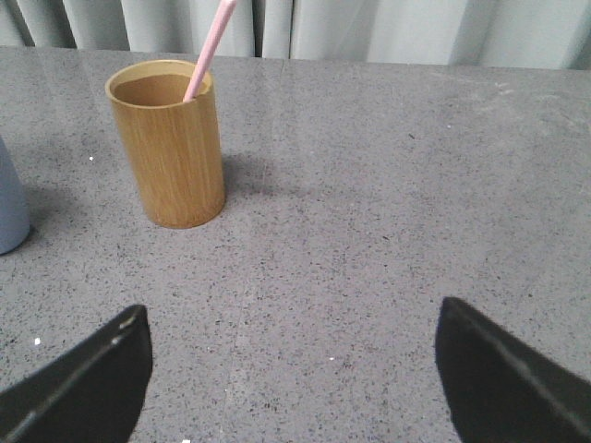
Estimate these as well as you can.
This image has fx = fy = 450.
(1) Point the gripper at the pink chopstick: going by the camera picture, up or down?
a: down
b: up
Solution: b: up
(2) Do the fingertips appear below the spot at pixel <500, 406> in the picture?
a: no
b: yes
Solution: a: no
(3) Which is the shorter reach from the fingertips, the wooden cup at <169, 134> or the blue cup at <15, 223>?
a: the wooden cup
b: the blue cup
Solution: a: the wooden cup
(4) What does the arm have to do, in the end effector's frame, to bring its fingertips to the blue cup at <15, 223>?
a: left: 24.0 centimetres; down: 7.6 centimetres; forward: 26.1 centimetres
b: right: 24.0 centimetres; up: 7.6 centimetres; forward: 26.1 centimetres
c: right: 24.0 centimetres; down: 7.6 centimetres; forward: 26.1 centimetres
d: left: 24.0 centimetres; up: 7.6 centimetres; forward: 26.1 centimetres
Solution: a: left: 24.0 centimetres; down: 7.6 centimetres; forward: 26.1 centimetres
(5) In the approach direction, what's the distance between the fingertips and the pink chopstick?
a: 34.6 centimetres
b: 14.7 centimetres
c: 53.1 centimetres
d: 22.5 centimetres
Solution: d: 22.5 centimetres
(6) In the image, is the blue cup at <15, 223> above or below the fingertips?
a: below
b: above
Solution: b: above
